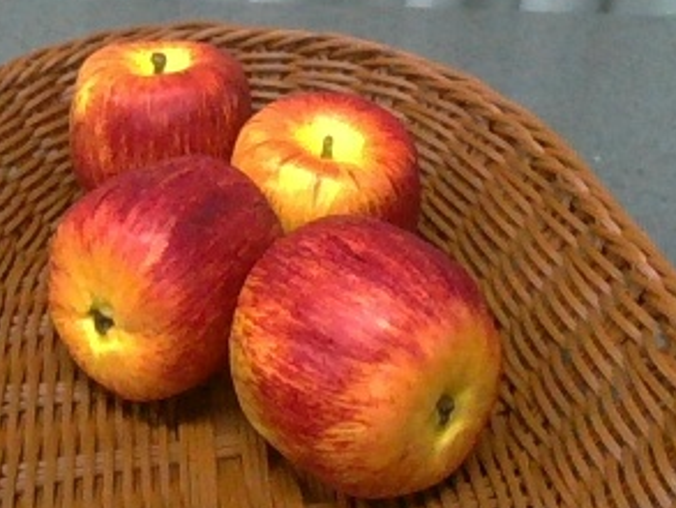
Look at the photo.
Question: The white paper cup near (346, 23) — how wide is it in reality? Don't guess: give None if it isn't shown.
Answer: None

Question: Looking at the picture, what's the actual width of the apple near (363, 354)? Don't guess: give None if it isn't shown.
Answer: About 74 mm.

